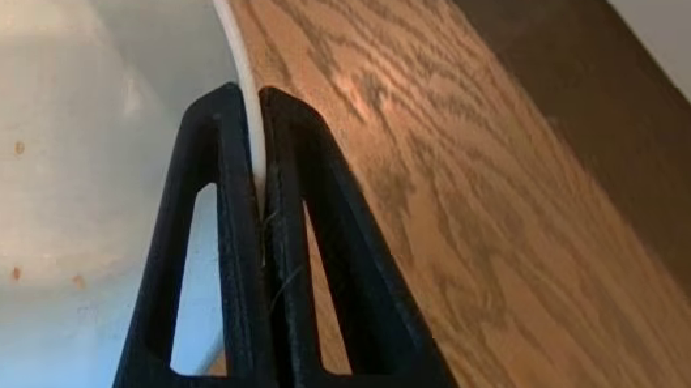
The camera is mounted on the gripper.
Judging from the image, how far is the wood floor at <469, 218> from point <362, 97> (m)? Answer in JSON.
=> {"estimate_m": 0.129}
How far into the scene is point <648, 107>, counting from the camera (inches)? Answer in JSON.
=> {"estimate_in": 28.7}
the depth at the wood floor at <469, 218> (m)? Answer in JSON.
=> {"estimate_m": 0.704}
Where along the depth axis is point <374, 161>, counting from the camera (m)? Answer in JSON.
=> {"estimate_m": 0.682}
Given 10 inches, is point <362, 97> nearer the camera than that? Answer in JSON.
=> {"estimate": false}
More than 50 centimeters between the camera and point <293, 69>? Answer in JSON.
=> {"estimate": true}
